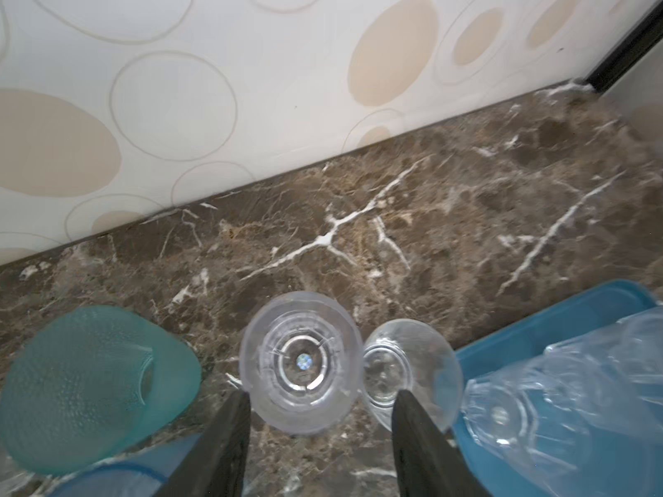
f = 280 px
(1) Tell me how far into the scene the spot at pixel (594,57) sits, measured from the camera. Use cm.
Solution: Somewhere near 45.6 centimetres.
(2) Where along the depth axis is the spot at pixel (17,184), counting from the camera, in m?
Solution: Around 0.232 metres.
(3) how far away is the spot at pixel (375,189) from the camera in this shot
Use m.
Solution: Maybe 0.352 metres.
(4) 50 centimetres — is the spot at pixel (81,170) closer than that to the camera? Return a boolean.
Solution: true
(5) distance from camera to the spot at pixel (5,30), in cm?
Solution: Approximately 15.9 centimetres.
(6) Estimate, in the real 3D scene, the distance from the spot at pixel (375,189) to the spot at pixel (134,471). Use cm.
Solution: About 31.6 centimetres, straight-line.
